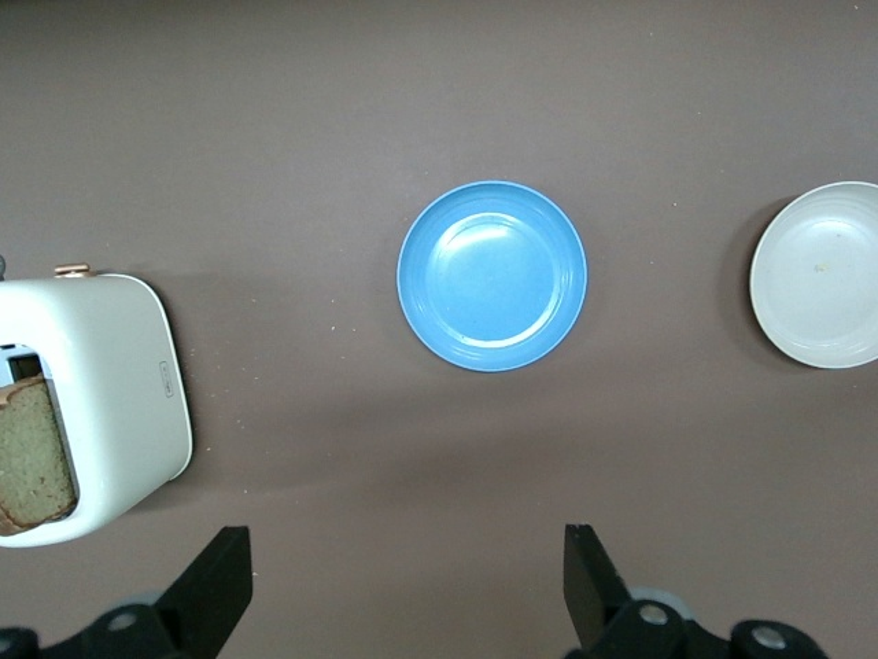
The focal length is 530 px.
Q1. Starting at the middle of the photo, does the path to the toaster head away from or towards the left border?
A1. towards

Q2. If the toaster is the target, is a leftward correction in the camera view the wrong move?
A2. no

